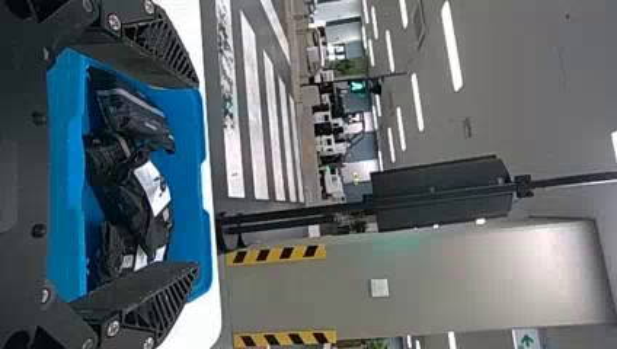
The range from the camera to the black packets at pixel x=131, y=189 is 15 inches.
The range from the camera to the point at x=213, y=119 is 102 inches.
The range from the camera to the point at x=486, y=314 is 87 inches.
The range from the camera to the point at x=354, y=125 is 282 inches.
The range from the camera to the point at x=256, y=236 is 130 inches.
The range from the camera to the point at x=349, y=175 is 281 inches.
